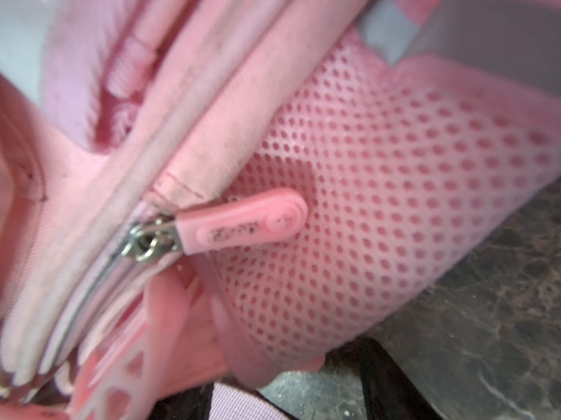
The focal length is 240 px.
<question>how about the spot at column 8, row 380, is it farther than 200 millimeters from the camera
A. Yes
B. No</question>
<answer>B</answer>
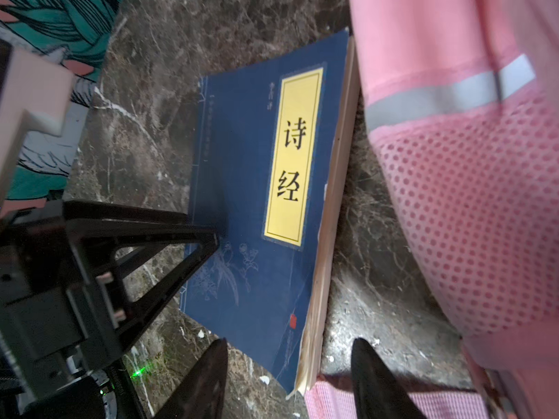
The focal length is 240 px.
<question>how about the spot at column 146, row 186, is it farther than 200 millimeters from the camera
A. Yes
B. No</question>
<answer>A</answer>
